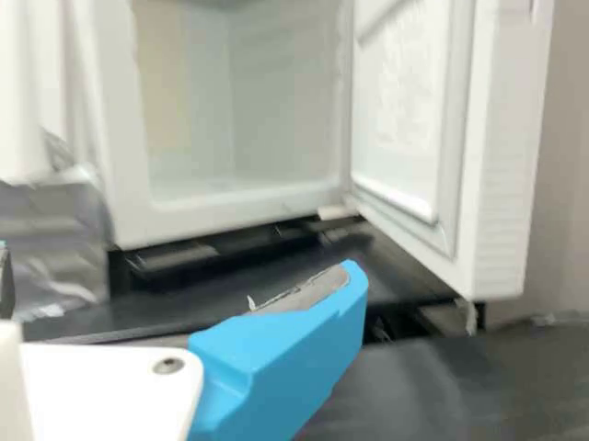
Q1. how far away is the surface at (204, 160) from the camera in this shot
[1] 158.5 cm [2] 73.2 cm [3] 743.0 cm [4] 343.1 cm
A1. 2

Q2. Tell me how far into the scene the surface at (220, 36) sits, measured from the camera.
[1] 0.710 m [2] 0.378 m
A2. 1

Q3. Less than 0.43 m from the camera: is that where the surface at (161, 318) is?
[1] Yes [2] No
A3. 1

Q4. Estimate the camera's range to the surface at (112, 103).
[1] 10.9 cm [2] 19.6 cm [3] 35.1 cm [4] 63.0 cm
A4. 3

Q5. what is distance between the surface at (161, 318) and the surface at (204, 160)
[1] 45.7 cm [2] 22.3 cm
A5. 1

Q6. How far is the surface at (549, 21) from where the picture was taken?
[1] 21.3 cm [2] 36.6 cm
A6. 1

